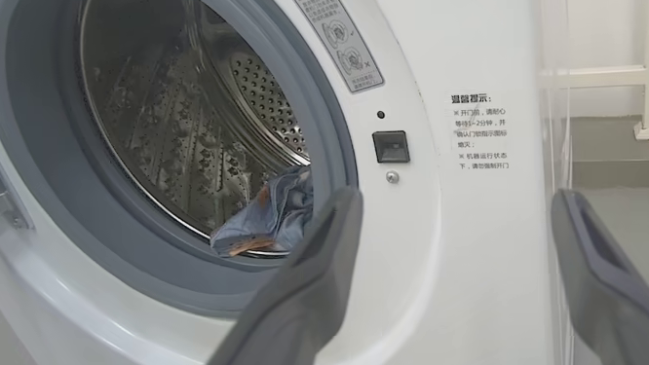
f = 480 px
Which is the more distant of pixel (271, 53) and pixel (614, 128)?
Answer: pixel (614, 128)
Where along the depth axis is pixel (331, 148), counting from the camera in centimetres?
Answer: about 32.5 centimeters
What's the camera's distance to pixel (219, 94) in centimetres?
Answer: about 73.5 centimeters
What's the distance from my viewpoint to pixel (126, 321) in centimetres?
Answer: about 55.5 centimeters
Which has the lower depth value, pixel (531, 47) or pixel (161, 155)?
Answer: pixel (531, 47)
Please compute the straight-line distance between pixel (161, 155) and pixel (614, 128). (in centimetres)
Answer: about 95.2 centimeters
